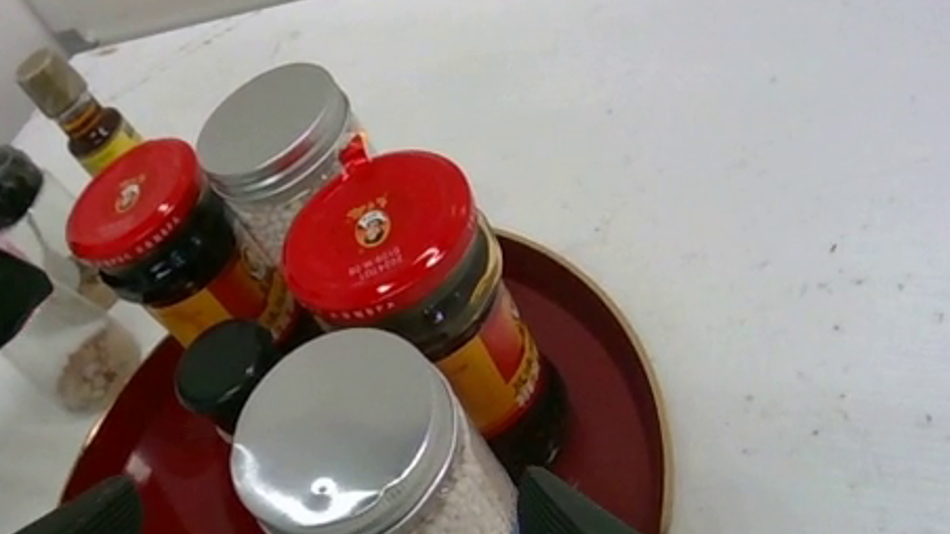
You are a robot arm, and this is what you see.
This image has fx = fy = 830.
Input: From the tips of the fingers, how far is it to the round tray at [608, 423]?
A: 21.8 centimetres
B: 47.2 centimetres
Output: A
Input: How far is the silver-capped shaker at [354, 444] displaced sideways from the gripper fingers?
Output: right by 0.5 centimetres
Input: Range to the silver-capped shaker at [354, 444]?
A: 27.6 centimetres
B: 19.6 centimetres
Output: B
